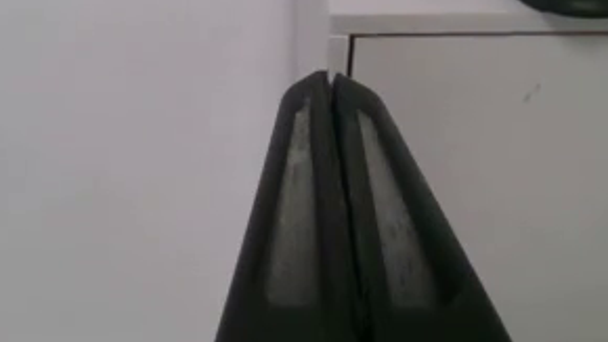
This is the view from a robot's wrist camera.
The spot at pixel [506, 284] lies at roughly 46.6 cm from the camera.
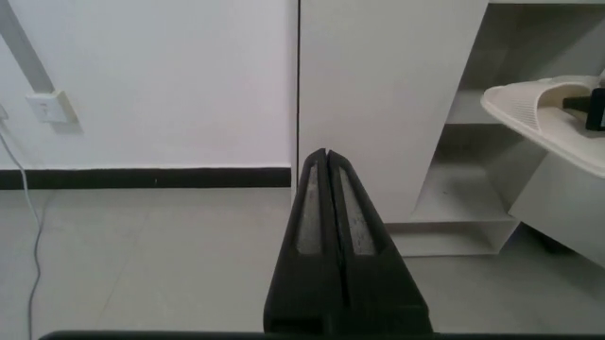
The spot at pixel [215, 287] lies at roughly 74.9 cm from the camera.
